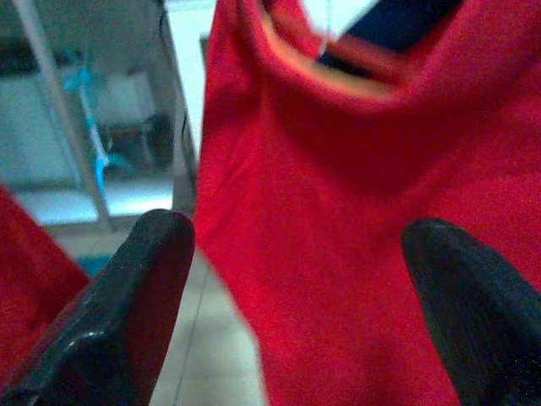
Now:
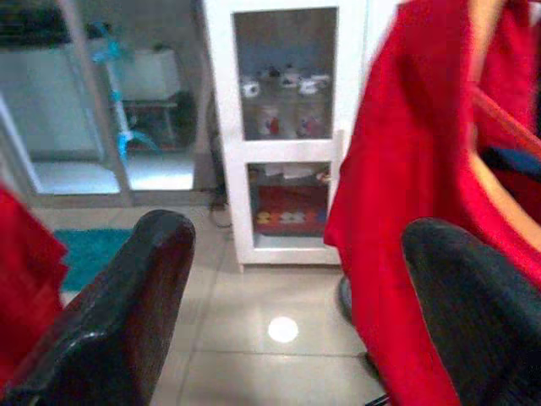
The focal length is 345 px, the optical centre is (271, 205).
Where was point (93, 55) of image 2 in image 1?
[63, 83]
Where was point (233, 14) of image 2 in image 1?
[200, 40]
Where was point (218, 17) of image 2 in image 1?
[185, 41]
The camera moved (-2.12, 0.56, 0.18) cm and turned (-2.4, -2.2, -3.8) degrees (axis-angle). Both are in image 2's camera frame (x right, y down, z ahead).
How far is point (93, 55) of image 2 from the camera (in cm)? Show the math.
Same point in image 1: (63, 83)
Lens distortion: small
Without the rotation = (63, 83) rotated by (2.4, 2.2, 3.8) degrees = (86, 56)
Disparity in x = 86 − 93 = -7 px, too small to triangulate
Estimated depth ≈ 119.1 cm
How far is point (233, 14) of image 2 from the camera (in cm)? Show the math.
Same point in image 1: (200, 40)
Lens distortion: small
Without the rotation = (200, 40) rotated by (2.4, 2.2, 3.8) degrees = (224, 19)
Disparity in x = 224 − 233 = -9 px, too small to triangulate
Estimated depth ≈ 75.1 cm
